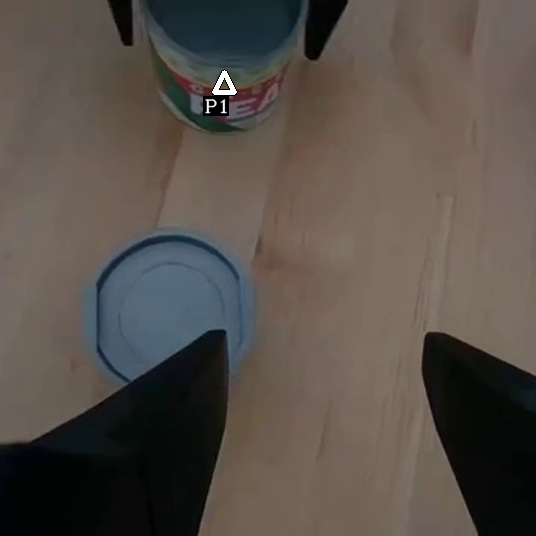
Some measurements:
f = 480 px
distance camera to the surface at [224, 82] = 18.9 cm
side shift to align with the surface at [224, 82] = 3.6 cm left
